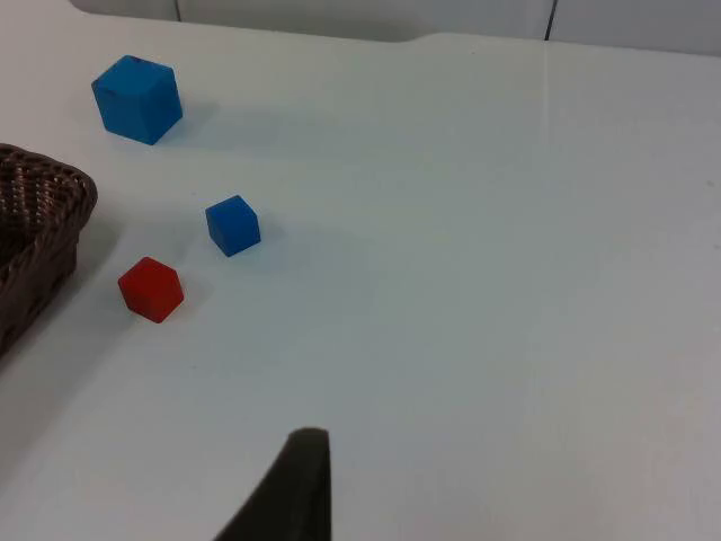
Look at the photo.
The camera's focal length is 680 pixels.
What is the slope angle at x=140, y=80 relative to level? About 1 degree.
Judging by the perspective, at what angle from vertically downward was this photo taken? About 42 degrees.
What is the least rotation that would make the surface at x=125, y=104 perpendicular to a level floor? About 2 degrees.
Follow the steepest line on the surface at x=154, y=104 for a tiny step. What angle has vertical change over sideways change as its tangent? About 89 degrees.
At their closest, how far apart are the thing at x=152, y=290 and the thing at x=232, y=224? About 2 inches.
